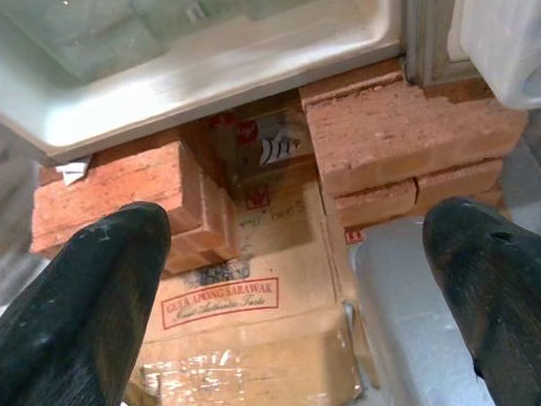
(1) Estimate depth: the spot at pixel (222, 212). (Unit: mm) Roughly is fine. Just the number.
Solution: 591
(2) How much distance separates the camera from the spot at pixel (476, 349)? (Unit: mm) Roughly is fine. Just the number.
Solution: 82
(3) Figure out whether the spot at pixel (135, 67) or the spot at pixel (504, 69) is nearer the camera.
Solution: spot at pixel (504, 69)
